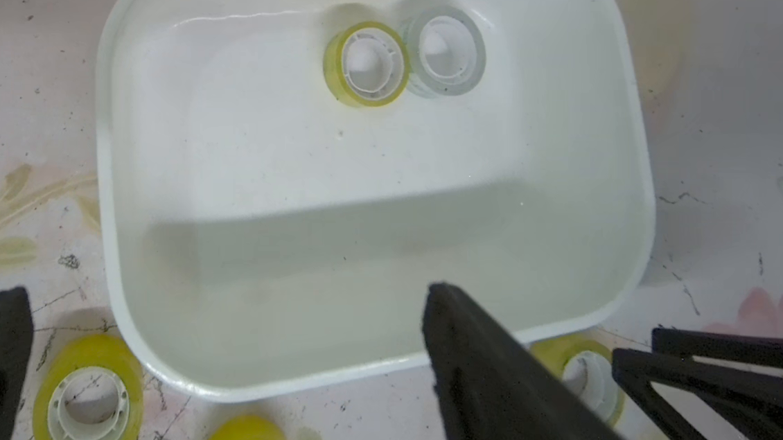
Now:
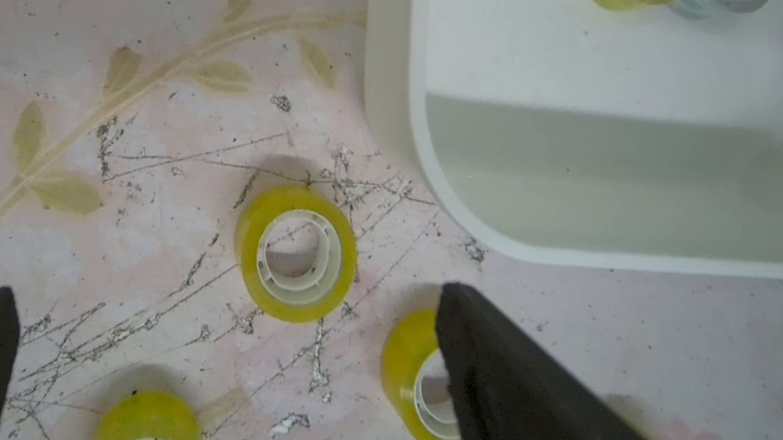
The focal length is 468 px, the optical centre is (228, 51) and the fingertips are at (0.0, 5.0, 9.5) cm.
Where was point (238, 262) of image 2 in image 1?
[34, 431]
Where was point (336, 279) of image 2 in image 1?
[127, 422]
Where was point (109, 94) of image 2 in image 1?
out of view
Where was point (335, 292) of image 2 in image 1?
[127, 435]
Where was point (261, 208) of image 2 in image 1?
[53, 370]
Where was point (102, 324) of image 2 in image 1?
out of view
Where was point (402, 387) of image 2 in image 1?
out of view
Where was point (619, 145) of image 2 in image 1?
[387, 224]
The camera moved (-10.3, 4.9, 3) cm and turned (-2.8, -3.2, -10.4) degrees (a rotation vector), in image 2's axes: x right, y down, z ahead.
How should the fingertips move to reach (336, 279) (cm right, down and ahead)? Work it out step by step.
Match in image 1: (127, 422)
Lens distortion: small
Corrected for the turn = (127, 422) rotated by (2.8, 3.2, 10.4) degrees = (97, 361)
Parallax in x = 97 - 336 = -239 px
Pixels from centre = 97 - 228 = -131 px
Depth = (focal length * move right - pixels from centre * move ahead) / parallax = (468 * (-10.3) - (-131) * 3) / (-239) = (-4820.4 - (-393)) / (-239) = -4427.4 / (-239) = 18.5 cm
Right of the camera: about 4.3 cm
Down from the camera: about 8.5 cm
From the fingertips = (right, down, depth) - fingertips = (4.3, 8.5, 18.5) - (0.0, 5.0, 9.5) = (4.3, 3.5, 9.0) cm
Would the fingertips close on that exact spot? no
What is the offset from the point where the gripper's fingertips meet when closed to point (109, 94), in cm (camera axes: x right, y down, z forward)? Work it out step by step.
Match in image 1: out of view, so can't triangulate
Estimated depth: about 19.8 cm
Right of the camera = (x - centre x) * depth / focal length = (109 - 228) * 19.8 / 468 = -5.0 cm
Down from the camera = (y - centre y) * depth / focal length = (94 - 51) * 19.8 / 468 = 1.8 cm
From the fingertips = (right, down, depth) - fingertips = (-5.0, 1.8, 19.8) - (0.0, 5.0, 9.5) = (-5.0, -3.2, 10.3) cm
Would the fingertips close on that exact spot? no
